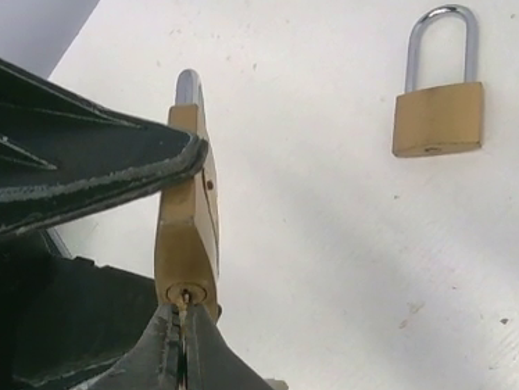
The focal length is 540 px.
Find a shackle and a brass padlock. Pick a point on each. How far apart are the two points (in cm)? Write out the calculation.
Shackle: pixel (451, 10), depth ≈ 39.4 cm
Brass padlock: pixel (439, 121), depth ≈ 36.6 cm
Gap across the image ≈ 9.2 cm
Depth gap = 39.4 - 36.6 = 2.8 cm
Straight-line distance = sqrt(gap across the image^2 + depth gap^2) = sqrt(9.2^2 + 2.8^2) = 9.6 cm
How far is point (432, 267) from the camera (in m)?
0.36
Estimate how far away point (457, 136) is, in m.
0.36
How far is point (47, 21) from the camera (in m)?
0.75
